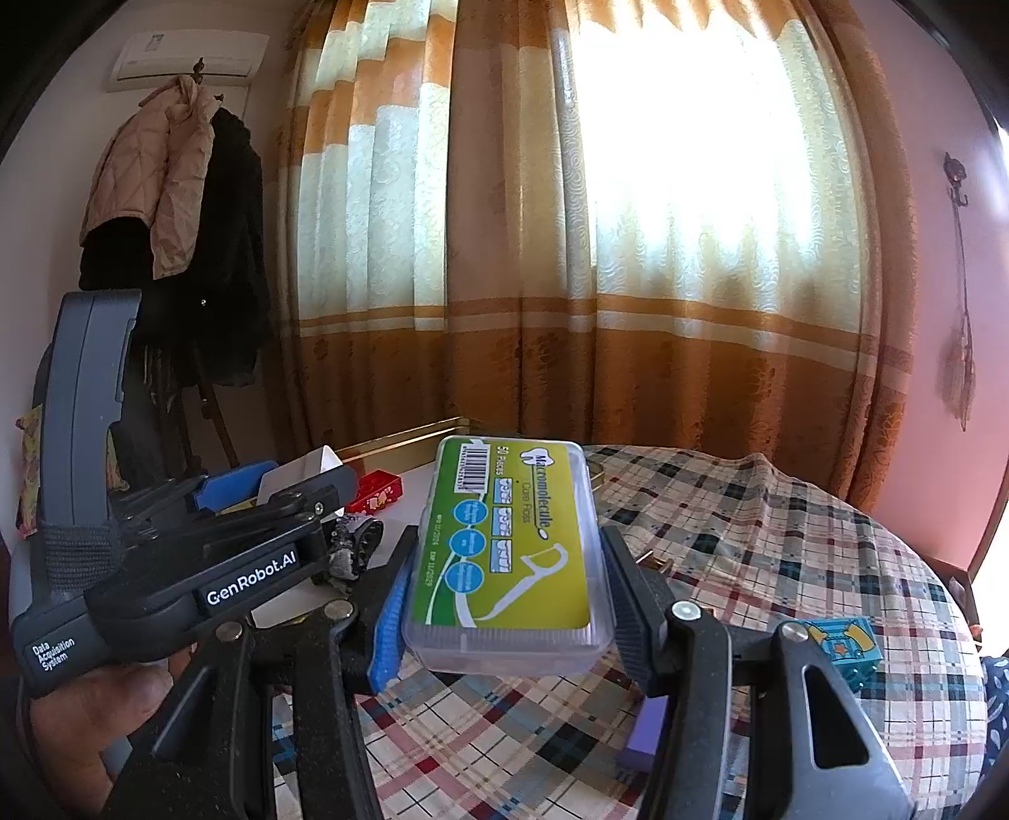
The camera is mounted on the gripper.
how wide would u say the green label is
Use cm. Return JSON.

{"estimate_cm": 4.2}

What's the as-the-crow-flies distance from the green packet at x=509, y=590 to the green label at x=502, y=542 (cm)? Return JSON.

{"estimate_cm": 1.5}

